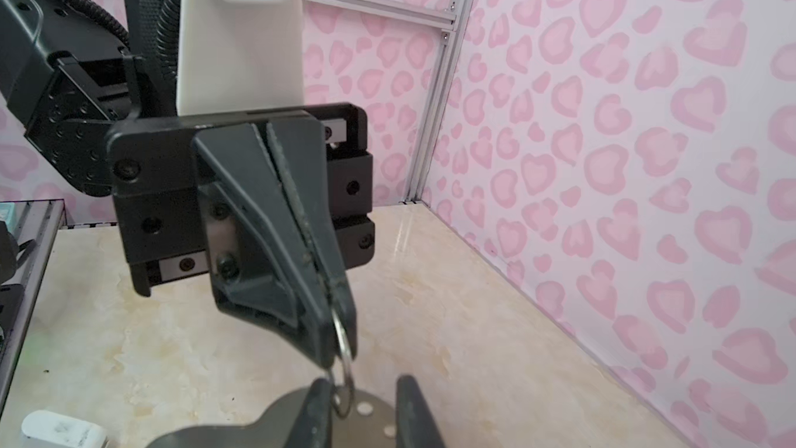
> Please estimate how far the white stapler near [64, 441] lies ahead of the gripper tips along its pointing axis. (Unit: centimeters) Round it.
The white stapler near [64, 441]: 14 centimeters.
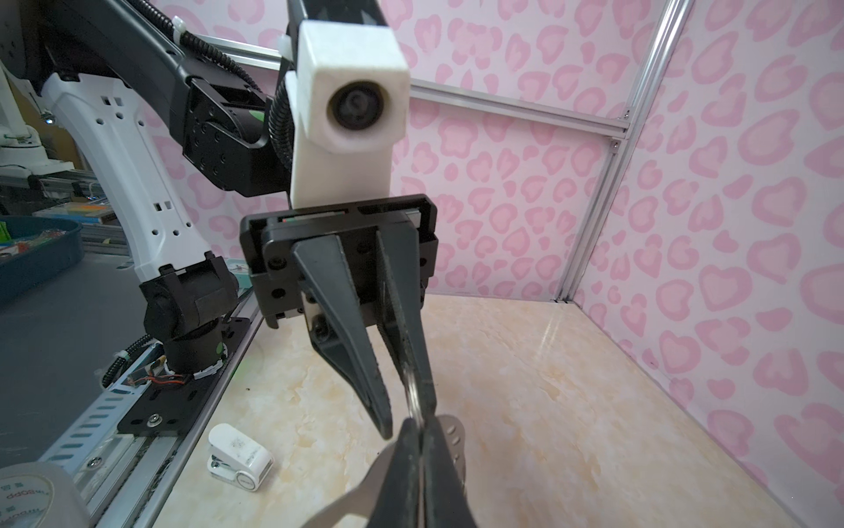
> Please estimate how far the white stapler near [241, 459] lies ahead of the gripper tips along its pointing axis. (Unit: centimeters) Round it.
The white stapler near [241, 459]: 12 centimeters.
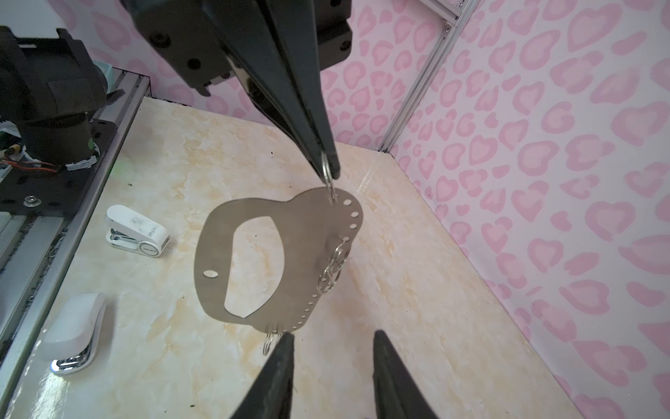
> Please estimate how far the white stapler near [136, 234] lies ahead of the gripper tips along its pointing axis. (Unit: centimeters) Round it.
The white stapler near [136, 234]: 17 centimeters.
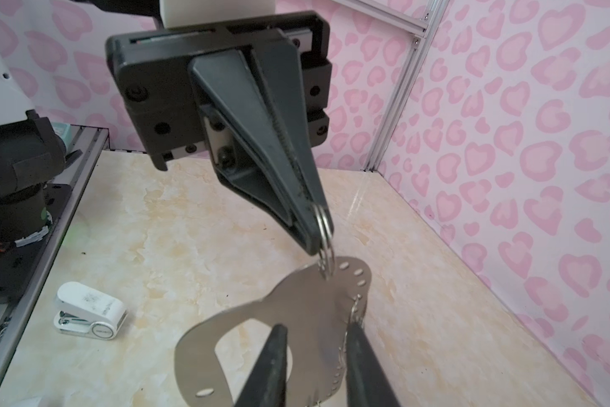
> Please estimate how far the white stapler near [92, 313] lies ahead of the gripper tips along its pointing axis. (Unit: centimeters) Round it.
The white stapler near [92, 313]: 14 centimeters.
